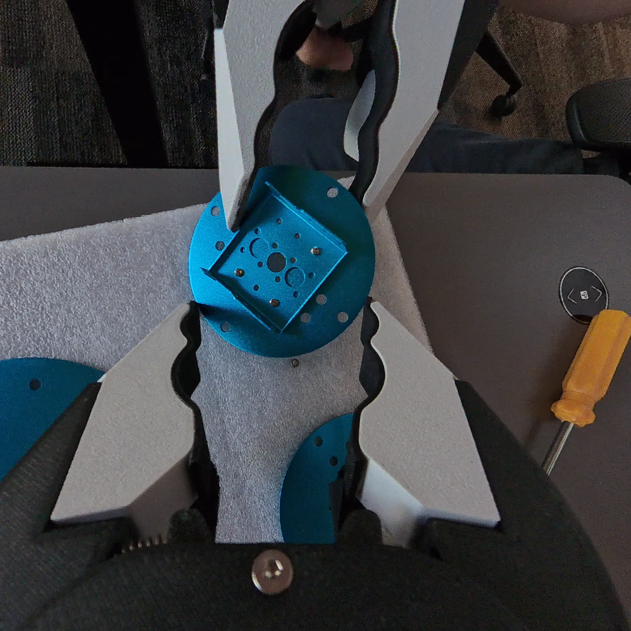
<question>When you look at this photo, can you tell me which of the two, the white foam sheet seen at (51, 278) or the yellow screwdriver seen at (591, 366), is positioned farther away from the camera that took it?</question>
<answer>the yellow screwdriver</answer>
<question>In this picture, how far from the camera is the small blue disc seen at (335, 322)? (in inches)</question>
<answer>5.5 in</answer>
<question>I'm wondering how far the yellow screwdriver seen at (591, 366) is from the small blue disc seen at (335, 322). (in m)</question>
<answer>0.146 m</answer>
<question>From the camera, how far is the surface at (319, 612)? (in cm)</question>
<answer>4.4 cm</answer>
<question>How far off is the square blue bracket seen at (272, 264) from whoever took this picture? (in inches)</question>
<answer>5.4 in</answer>
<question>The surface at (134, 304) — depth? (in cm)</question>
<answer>14.1 cm</answer>
